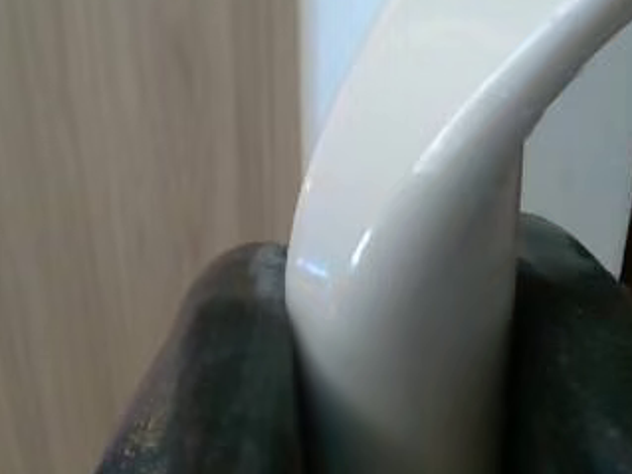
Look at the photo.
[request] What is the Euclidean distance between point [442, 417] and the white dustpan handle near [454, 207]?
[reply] ~0.7 inches
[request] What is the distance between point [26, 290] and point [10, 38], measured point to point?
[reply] ~11.0 inches
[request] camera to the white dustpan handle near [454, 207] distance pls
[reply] ~2.4 inches
